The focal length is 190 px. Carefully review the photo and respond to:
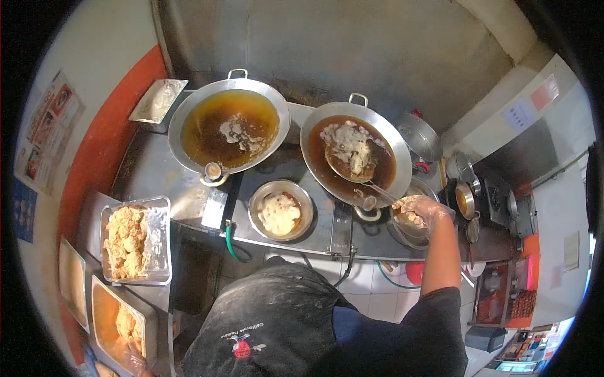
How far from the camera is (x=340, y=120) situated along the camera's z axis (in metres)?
0.794

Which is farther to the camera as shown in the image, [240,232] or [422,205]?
[240,232]

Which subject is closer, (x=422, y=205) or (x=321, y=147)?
(x=422, y=205)

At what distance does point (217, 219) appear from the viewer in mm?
688

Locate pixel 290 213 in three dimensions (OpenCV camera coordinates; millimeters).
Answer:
(-75, 101, 822)

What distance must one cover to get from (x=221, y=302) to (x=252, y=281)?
0.303ft

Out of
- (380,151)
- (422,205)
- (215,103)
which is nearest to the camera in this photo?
(422,205)

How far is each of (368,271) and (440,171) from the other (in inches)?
37.97

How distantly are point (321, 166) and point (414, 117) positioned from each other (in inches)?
31.58

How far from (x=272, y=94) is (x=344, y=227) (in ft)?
2.068

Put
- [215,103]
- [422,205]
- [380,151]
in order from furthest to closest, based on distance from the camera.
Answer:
[380,151]
[215,103]
[422,205]

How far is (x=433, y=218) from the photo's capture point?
426 mm

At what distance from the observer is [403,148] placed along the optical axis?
29.75 inches

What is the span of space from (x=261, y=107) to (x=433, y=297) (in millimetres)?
837

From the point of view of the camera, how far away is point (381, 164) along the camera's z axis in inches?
30.01

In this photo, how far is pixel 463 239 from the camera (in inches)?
37.41

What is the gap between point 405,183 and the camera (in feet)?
2.298

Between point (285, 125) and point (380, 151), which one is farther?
point (380, 151)

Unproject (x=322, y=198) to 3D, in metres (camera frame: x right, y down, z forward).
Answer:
(0.066, 0.039, 0.906)

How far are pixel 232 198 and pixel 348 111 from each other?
0.632 meters

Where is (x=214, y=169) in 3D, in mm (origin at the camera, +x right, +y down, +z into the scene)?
(-286, -62, 540)

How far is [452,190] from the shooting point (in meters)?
0.909

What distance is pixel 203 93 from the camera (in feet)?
2.224
